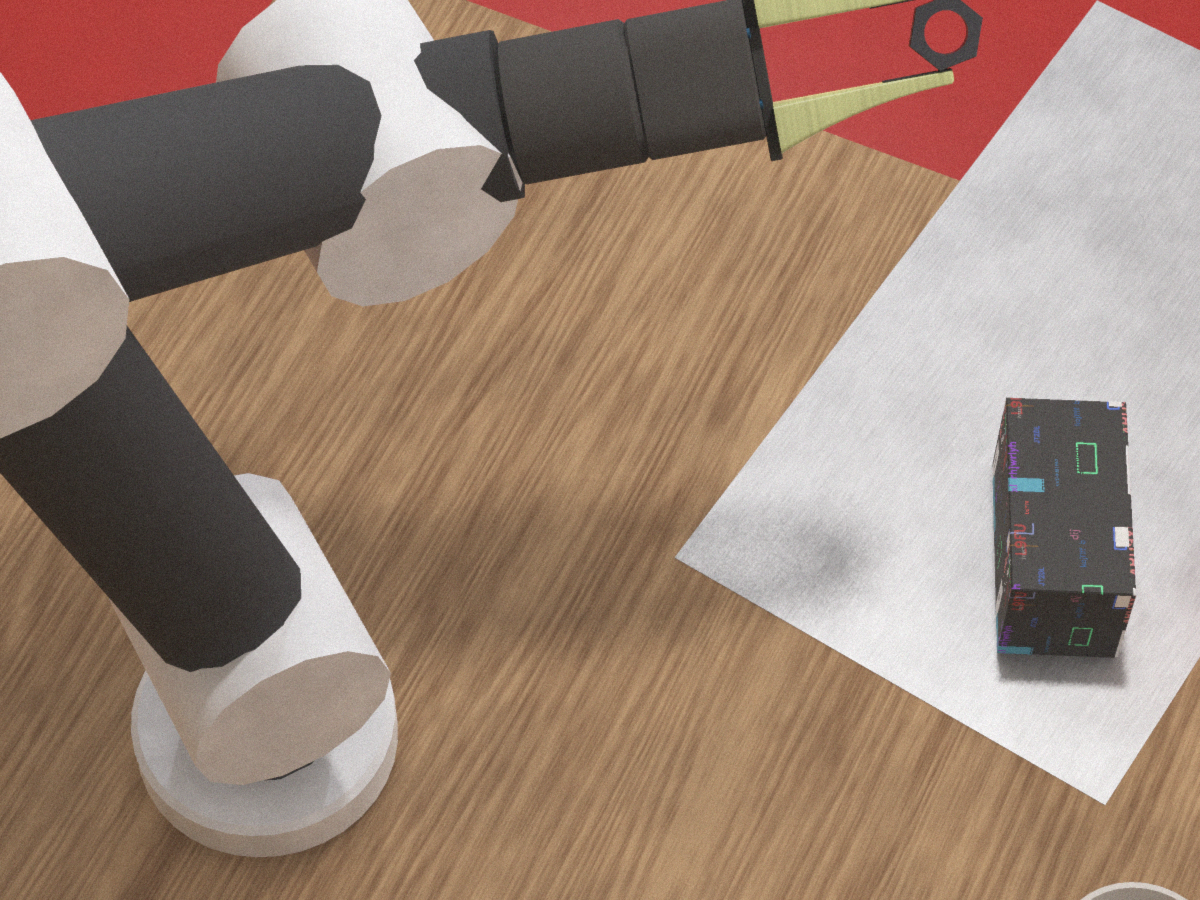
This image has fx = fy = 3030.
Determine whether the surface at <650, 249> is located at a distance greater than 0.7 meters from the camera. Yes
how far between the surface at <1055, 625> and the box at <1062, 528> ~0.05 meters
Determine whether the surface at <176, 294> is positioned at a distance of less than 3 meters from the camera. Yes
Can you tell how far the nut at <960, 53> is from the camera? ~1.44 meters
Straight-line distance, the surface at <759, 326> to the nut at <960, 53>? ~0.40 meters
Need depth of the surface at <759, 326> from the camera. ~1.82 meters
